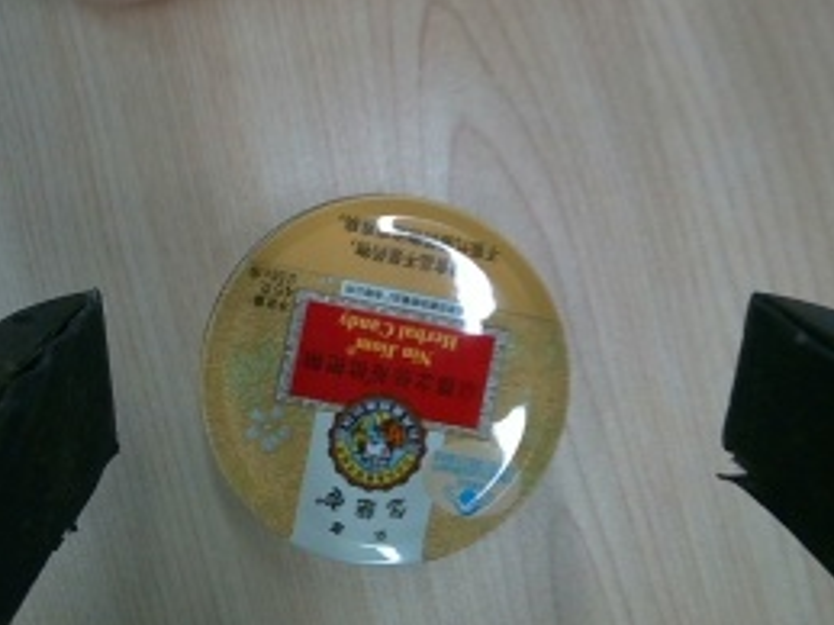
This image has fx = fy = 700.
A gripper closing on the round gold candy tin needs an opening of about 6.8cm.
